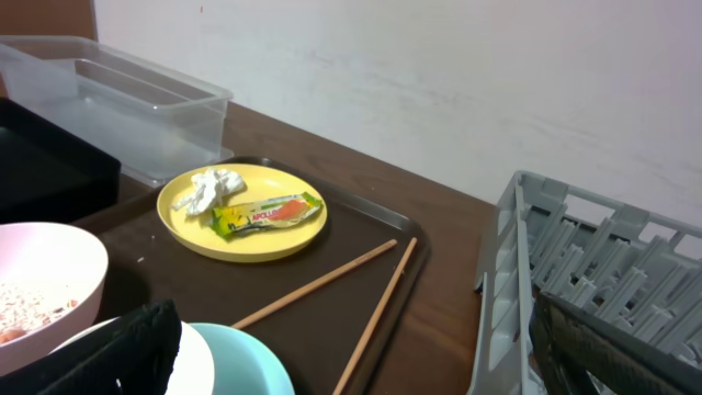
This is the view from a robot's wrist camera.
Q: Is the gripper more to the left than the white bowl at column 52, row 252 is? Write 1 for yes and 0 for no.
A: 0
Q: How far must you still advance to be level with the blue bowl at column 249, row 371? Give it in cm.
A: Roughly 7.9 centimeters ahead of the tips.
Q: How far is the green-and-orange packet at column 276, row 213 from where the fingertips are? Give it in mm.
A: About 336 millimeters straight-line.
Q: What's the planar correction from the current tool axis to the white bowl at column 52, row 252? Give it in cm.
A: You'd move 22.7 centimeters left and 8.0 centimeters down.
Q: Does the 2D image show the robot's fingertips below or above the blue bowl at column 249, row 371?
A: In the 2D image, the robot's fingertips are above the blue bowl at column 249, row 371.
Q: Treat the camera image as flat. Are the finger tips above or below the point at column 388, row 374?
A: The finger tips appear above the point at column 388, row 374 in the camera image.
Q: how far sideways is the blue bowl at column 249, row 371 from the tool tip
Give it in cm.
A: Approximately 6.0 centimeters left.
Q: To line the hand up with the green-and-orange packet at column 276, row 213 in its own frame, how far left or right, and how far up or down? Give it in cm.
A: Shift 8.6 centimeters left and 12.2 centimeters down.
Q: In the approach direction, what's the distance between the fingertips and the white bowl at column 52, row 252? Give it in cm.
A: Roughly 15.3 centimeters.
